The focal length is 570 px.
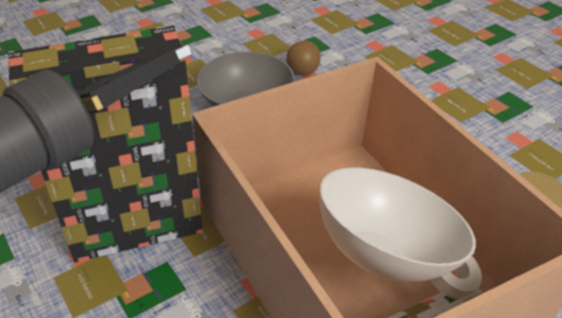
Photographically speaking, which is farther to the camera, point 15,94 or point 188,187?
point 188,187

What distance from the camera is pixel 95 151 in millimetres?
669

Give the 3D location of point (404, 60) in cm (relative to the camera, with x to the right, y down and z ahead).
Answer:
(24.8, -19.8, 117.8)

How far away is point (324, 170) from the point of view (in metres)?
0.932

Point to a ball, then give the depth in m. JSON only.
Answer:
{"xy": [303, 58], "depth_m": 1.082}

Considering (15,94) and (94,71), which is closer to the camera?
(15,94)

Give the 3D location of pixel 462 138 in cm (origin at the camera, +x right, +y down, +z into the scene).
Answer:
(23.1, -2.6, 75.0)

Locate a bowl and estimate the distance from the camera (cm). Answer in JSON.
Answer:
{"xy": [393, 225], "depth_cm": 73.8}

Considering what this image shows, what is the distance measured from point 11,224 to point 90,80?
35.0 centimetres

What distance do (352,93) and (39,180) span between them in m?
0.515

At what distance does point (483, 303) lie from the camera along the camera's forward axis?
56.3cm

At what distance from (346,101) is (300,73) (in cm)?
23.6

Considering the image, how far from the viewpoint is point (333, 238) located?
639mm

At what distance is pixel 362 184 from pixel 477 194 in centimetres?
15.1

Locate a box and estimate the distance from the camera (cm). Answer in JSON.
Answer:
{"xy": [128, 150], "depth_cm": 68.5}

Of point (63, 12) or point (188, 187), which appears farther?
point (63, 12)

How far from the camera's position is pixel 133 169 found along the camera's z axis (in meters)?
0.707

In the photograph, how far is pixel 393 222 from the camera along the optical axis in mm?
740

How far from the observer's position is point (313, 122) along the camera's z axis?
0.882 meters

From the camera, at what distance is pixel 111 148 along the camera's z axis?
0.674 metres
